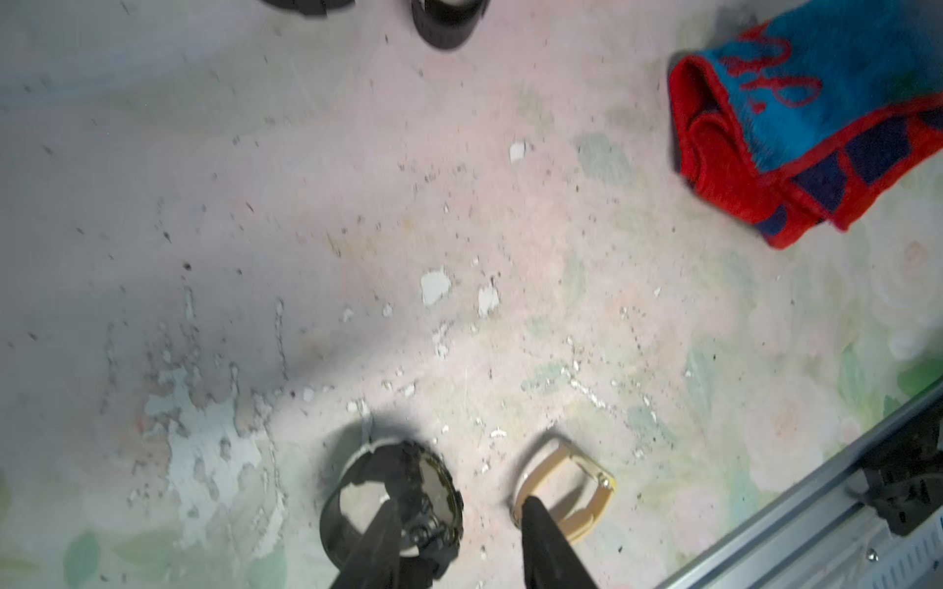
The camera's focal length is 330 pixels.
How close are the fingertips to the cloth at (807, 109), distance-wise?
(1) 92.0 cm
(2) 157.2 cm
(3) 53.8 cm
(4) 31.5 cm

4

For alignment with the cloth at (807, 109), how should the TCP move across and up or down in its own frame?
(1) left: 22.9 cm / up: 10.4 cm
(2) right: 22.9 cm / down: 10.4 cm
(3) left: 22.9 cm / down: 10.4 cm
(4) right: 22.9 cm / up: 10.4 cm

4

